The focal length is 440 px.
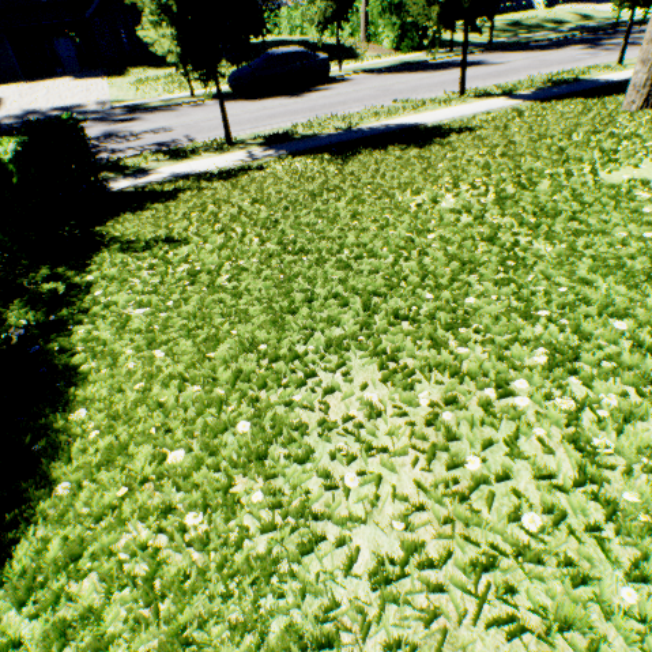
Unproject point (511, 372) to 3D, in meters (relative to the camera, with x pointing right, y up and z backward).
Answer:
(1.18, -0.29, -2.87)

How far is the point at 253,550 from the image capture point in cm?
210

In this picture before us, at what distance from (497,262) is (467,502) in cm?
264

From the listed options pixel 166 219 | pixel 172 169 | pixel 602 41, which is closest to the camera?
pixel 166 219

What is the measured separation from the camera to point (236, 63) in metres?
11.2

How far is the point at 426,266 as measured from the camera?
418 centimetres

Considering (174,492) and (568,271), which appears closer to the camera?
(174,492)

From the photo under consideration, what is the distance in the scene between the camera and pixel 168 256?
561cm

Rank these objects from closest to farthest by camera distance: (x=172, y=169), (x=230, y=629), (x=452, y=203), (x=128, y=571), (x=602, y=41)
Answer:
(x=230, y=629) < (x=128, y=571) < (x=452, y=203) < (x=172, y=169) < (x=602, y=41)

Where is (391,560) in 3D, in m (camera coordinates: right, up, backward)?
(0.27, -0.99, -1.94)

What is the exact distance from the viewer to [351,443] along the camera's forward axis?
8.44ft

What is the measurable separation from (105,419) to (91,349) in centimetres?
95

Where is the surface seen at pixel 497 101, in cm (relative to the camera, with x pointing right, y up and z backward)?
(535, 707, -1344)

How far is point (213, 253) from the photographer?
536 centimetres

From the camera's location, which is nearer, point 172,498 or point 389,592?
point 389,592

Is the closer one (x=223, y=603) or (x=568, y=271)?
(x=223, y=603)

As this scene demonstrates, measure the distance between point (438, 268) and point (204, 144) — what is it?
10812mm

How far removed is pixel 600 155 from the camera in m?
6.73

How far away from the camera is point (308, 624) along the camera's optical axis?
181 cm

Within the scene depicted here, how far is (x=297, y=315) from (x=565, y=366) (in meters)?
2.02

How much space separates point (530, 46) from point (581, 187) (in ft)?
79.7

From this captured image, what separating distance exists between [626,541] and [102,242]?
22.1 ft

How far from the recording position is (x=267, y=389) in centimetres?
301
